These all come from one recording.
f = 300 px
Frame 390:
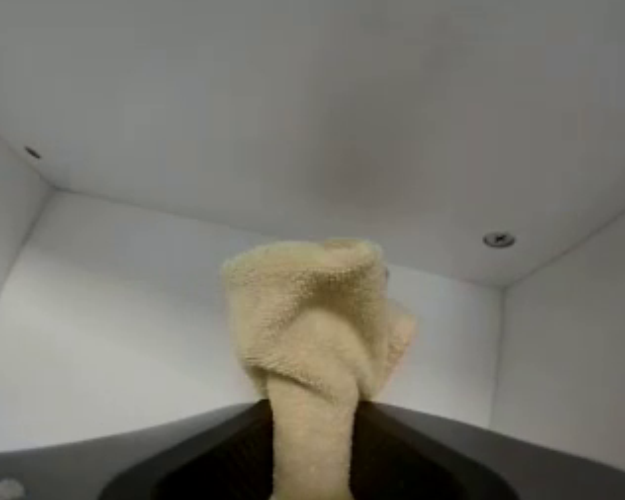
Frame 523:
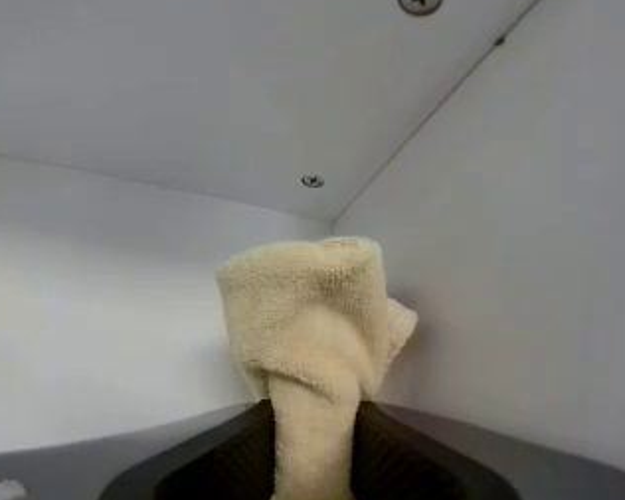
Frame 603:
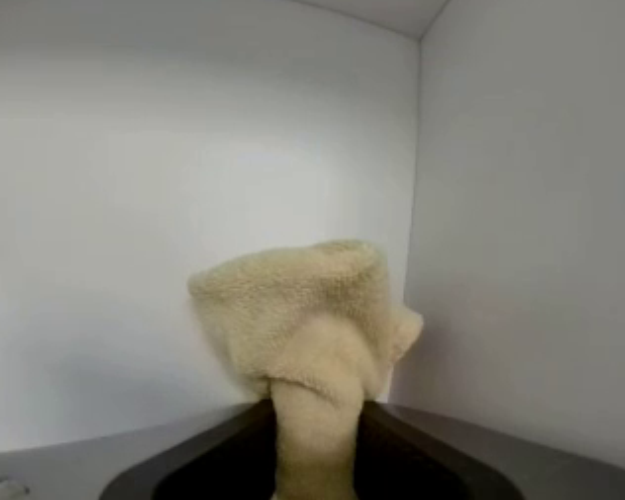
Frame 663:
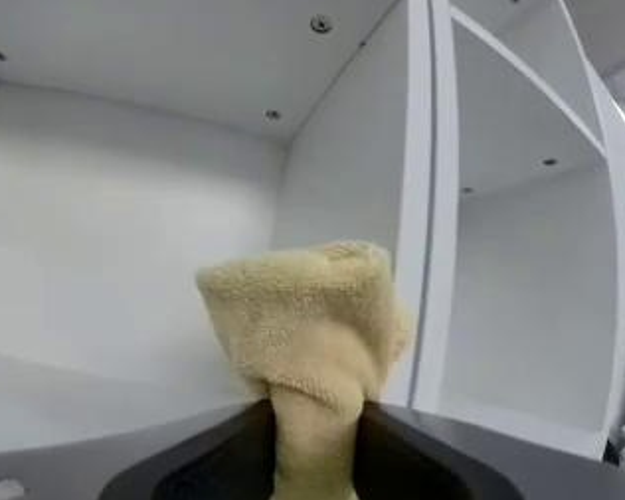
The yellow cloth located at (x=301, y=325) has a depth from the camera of 9.6 cm.
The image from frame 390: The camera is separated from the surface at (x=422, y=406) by 15.2 cm.
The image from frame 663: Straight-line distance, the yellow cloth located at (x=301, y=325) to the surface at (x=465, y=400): 38.8 cm.
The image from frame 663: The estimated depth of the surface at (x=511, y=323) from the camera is 32.9 cm.
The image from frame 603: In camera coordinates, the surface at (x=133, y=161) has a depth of 12.1 cm.
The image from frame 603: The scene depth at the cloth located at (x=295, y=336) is 8.9 cm.
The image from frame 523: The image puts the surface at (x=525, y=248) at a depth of 6.7 cm.
